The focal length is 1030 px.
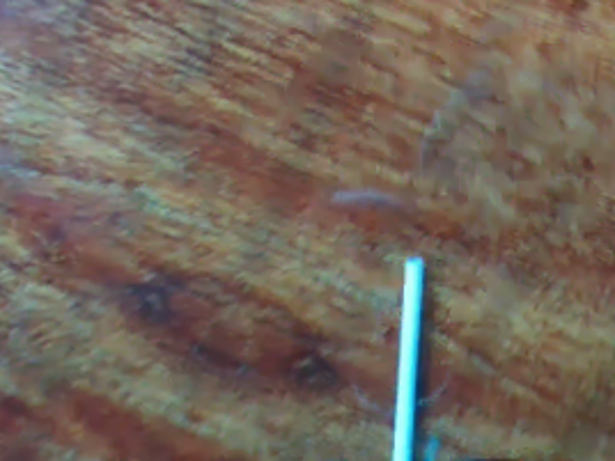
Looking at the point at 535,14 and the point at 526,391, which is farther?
the point at 526,391

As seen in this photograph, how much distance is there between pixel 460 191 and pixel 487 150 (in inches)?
0.61

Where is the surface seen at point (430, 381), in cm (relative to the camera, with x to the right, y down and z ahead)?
(3.9, 4.8, 33.1)

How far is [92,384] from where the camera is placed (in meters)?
0.351

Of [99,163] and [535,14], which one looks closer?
[535,14]

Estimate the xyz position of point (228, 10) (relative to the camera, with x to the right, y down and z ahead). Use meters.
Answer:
(-0.024, -0.068, 0.320)

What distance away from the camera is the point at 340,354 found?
334 mm

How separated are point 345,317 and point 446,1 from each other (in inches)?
4.10

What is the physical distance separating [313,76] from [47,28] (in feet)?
0.276

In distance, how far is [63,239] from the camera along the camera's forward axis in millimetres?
343

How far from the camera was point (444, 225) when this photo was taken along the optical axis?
1.052 feet

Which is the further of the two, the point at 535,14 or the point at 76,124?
the point at 76,124

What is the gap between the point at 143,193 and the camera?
0.336 metres

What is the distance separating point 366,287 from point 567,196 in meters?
0.070

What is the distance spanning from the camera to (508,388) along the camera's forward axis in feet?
1.072

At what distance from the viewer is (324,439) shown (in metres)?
0.340

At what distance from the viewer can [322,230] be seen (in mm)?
328

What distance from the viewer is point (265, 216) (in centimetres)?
33.0

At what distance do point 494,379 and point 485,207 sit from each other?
0.056 m

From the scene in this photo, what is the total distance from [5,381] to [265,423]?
8.6 centimetres

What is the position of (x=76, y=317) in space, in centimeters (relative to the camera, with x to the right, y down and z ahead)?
(-7.4, 2.8, 34.7)
